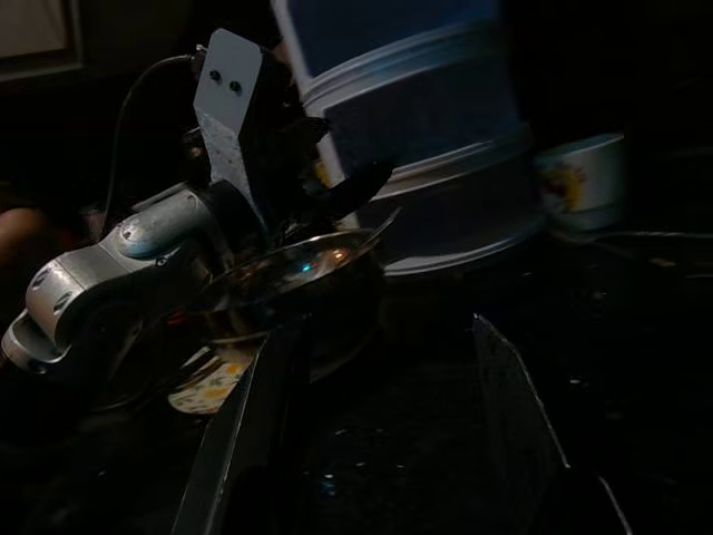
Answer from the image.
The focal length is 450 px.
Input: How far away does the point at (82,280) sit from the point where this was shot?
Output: About 23.4 centimeters.
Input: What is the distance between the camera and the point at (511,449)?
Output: About 8.0 centimeters.
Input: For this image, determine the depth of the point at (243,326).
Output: About 27.6 centimeters.
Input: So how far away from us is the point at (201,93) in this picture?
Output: About 25.4 centimeters.
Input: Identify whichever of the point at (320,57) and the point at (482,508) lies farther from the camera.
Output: The point at (320,57).
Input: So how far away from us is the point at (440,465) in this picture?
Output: About 20.1 centimeters.
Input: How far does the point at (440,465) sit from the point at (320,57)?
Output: About 42.2 centimeters.
